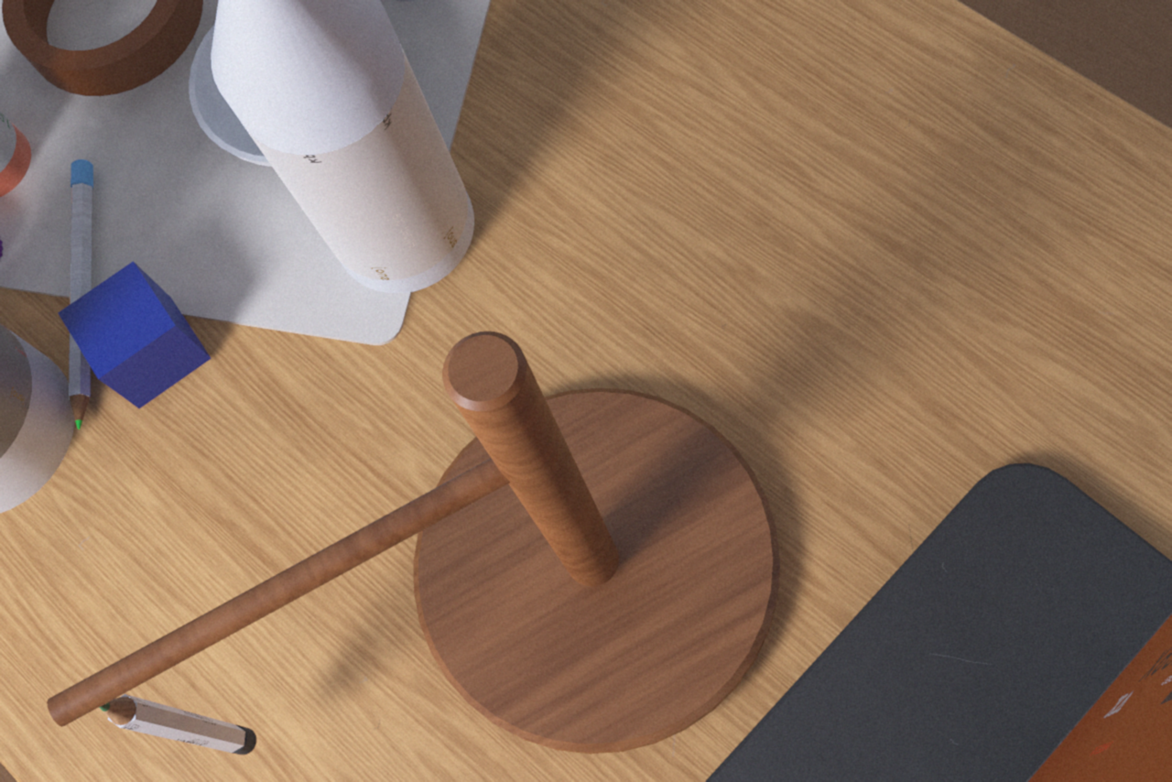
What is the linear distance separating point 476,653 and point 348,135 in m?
0.22

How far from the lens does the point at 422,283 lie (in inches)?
24.74

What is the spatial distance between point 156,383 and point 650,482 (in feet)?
0.78

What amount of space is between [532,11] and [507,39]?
2.0 cm

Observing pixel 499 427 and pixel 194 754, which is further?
pixel 194 754

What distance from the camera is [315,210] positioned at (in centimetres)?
56.2

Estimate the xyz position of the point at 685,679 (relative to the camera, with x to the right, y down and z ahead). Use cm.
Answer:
(4.1, 11.8, 54.4)

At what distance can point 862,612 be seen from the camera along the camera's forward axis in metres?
0.55

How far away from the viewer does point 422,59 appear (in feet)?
2.22

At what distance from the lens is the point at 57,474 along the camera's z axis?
62.8 centimetres

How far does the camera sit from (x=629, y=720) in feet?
1.78

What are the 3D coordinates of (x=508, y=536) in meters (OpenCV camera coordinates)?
(-0.033, 0.063, 0.574)

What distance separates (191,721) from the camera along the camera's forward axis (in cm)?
48.0

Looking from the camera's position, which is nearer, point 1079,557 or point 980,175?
point 1079,557

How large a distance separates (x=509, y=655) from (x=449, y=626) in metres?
0.03

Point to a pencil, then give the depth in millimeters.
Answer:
[179, 724], 469 millimeters

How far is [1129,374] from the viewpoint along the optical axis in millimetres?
577

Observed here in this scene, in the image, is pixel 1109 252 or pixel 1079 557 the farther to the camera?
pixel 1109 252
